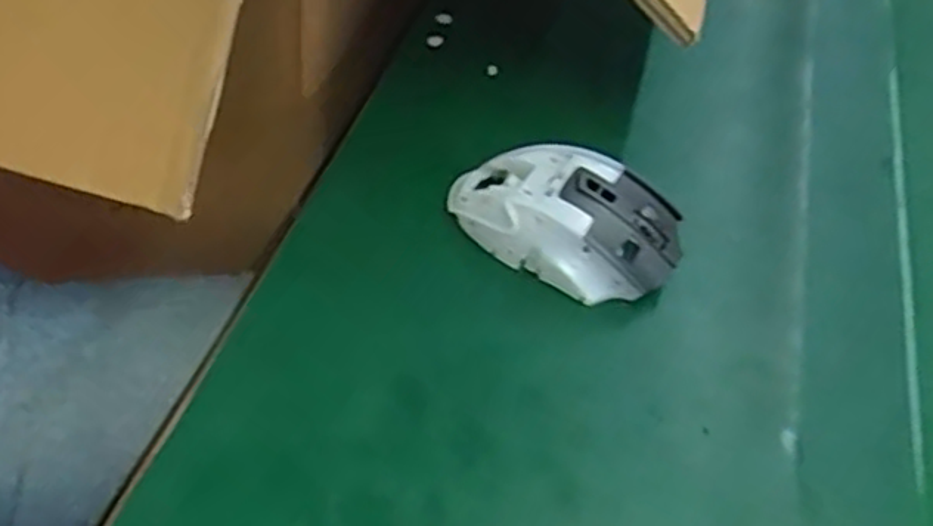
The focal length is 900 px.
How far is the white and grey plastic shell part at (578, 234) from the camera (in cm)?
44.4
